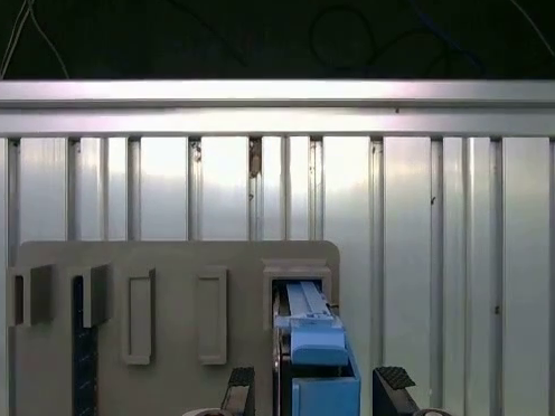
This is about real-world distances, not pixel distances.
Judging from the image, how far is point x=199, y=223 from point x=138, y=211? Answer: approx. 4.2 centimeters
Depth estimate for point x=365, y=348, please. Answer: approx. 28.9 centimeters
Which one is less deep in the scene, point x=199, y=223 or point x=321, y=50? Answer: point x=199, y=223
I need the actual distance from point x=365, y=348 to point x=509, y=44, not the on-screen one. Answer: approx. 112.6 centimeters
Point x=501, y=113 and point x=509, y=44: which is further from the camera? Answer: point x=509, y=44
